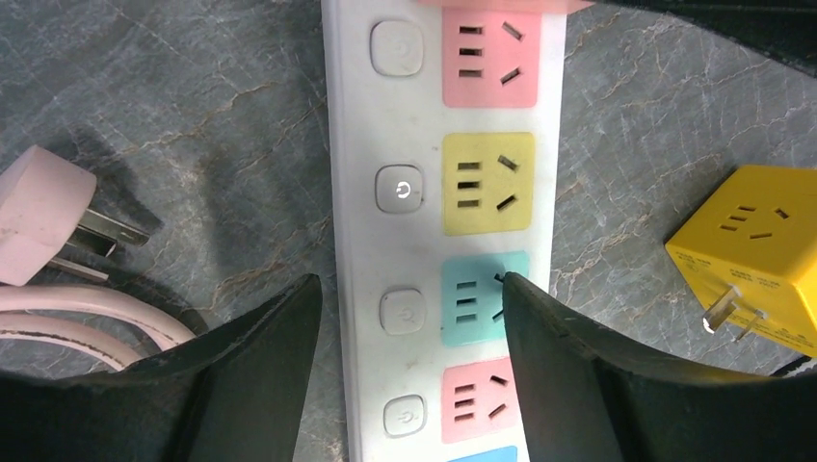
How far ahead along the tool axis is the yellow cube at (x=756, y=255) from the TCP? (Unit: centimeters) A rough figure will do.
Approximately 2 centimeters.
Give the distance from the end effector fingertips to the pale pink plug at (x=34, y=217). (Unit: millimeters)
Approximately 106 millimeters.
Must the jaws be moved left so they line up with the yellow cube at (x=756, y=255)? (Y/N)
N.
